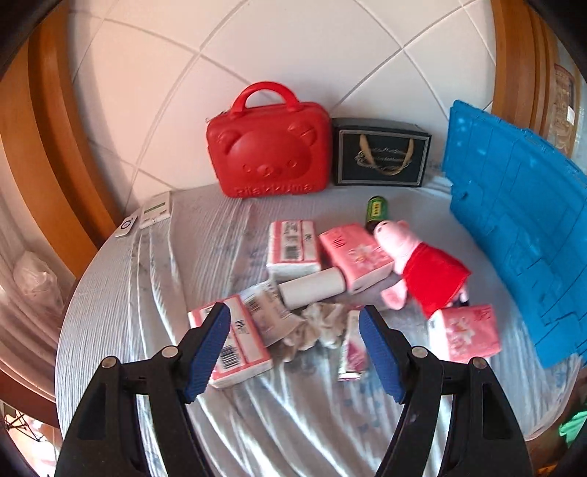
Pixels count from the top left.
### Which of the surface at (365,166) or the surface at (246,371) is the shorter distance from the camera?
surface at (246,371)

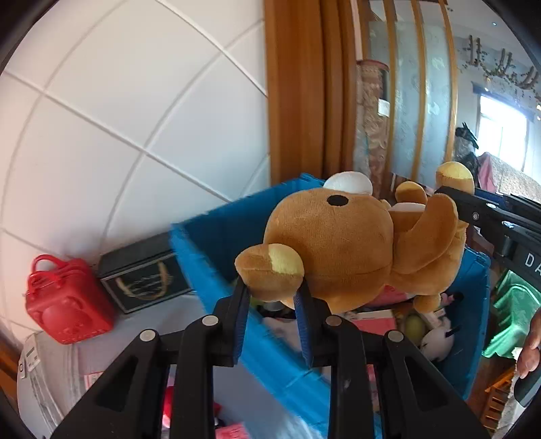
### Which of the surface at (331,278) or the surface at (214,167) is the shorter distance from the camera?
surface at (331,278)

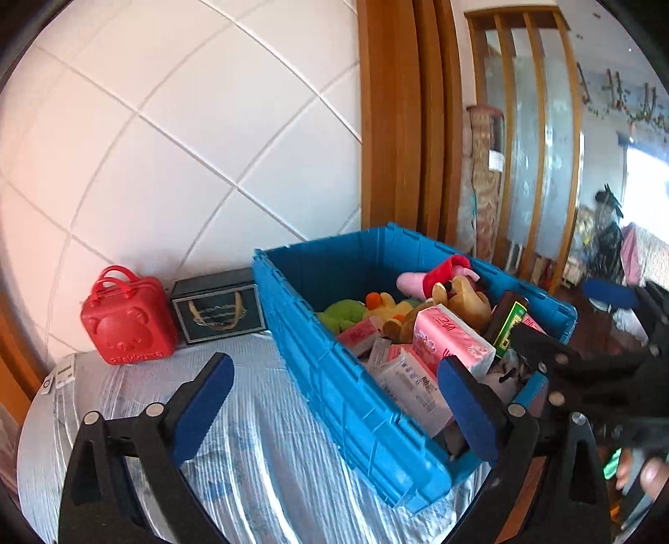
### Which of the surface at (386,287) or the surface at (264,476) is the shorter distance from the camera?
surface at (264,476)

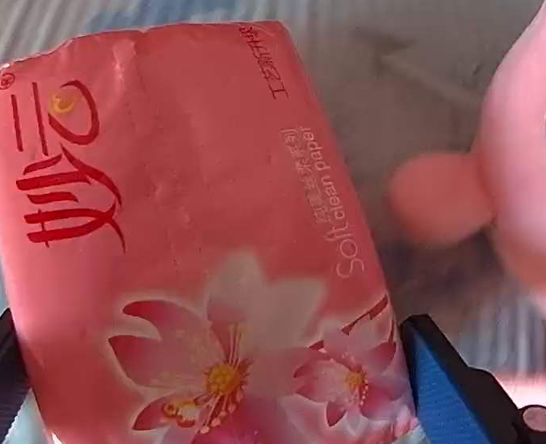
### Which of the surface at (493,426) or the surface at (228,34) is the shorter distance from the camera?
surface at (493,426)

